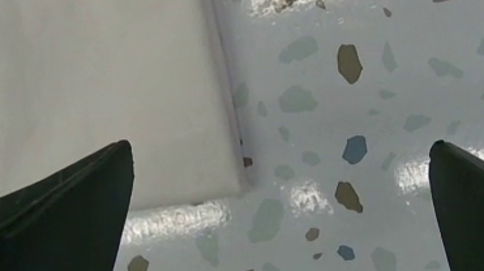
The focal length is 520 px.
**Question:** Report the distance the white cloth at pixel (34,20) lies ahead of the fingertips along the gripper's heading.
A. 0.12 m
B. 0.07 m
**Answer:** A.

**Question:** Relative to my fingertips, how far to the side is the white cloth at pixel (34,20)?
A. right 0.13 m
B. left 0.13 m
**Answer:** B.

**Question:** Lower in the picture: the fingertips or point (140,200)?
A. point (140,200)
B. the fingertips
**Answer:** A.

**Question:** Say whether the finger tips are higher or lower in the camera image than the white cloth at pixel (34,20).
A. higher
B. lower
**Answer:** B.

